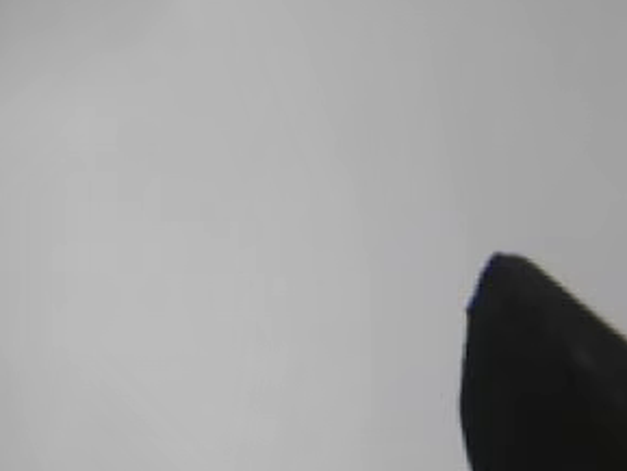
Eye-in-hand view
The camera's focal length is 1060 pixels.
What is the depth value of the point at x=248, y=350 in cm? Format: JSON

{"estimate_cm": 35.5}

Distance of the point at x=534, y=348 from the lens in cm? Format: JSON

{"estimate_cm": 10.3}

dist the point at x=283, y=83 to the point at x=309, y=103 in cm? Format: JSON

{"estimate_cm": 1.4}

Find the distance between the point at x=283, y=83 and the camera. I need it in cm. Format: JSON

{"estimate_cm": 40.8}

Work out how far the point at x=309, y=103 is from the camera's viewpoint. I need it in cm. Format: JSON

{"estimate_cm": 40.4}

